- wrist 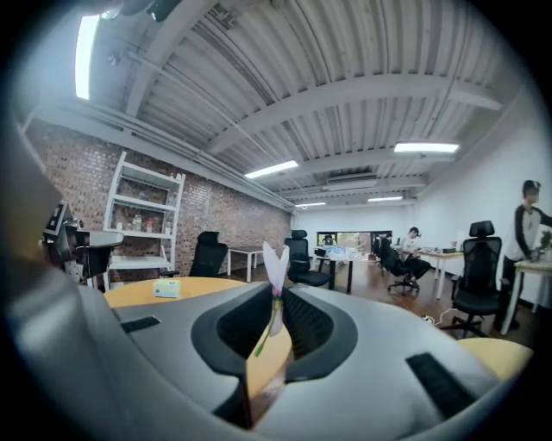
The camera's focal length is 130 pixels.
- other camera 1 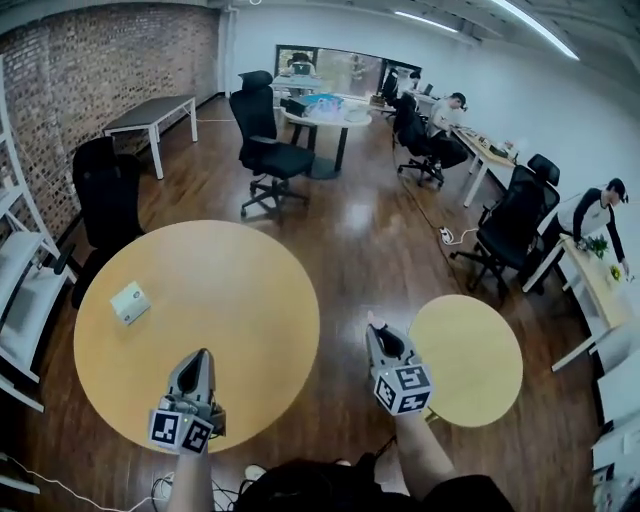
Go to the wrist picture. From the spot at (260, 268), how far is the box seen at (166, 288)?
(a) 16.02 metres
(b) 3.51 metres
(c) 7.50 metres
b

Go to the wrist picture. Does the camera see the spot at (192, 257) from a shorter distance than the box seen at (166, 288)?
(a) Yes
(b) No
b

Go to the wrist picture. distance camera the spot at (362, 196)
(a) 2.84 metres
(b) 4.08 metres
b

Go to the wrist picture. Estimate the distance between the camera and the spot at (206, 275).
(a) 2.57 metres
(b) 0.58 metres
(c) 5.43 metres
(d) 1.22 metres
d

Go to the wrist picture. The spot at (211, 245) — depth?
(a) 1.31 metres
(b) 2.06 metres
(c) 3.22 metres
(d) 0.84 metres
a

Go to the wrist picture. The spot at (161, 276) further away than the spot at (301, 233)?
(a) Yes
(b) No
b

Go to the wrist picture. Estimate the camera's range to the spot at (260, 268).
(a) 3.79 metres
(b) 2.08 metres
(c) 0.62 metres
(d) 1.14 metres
a

